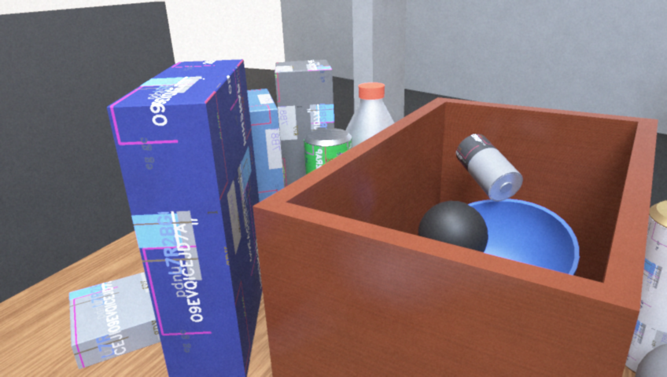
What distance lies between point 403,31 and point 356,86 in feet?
1.042

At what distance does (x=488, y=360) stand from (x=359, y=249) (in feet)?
0.276

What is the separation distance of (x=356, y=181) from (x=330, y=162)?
0.091 ft

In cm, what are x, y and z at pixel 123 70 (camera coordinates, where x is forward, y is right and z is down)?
(80.0, -34.5, -19.5)

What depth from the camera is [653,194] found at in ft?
7.585

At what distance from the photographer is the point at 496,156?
432 mm

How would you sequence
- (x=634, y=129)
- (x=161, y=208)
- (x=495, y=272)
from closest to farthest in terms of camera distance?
(x=495, y=272)
(x=161, y=208)
(x=634, y=129)

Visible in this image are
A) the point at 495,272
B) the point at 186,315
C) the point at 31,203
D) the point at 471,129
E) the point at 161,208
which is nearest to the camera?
the point at 495,272

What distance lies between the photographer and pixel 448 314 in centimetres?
24.3

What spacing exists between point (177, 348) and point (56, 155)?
1.607 ft

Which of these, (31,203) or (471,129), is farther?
(31,203)

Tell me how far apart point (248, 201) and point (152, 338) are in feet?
0.481

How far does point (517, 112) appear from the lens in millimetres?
469

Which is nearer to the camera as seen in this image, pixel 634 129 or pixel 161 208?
pixel 161 208

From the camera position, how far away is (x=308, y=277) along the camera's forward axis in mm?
288

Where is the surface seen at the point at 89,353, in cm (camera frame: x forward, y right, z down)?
(40.6, -20.4, 13.8)

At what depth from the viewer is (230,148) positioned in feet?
1.204

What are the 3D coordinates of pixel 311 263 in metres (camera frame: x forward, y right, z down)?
(0.283, -0.013, 0.044)

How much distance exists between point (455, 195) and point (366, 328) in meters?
0.293

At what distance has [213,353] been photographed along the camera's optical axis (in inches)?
14.74

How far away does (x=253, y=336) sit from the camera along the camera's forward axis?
43.2cm

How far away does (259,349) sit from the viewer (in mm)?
422
